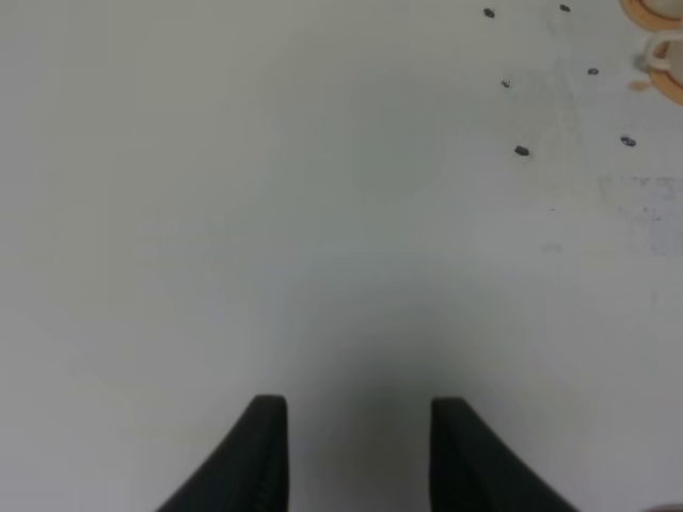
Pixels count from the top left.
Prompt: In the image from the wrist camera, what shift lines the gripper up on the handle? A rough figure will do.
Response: That's 209 millimeters right and 43 millimeters up.

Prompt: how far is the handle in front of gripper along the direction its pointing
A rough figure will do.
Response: Around 348 millimeters to go.

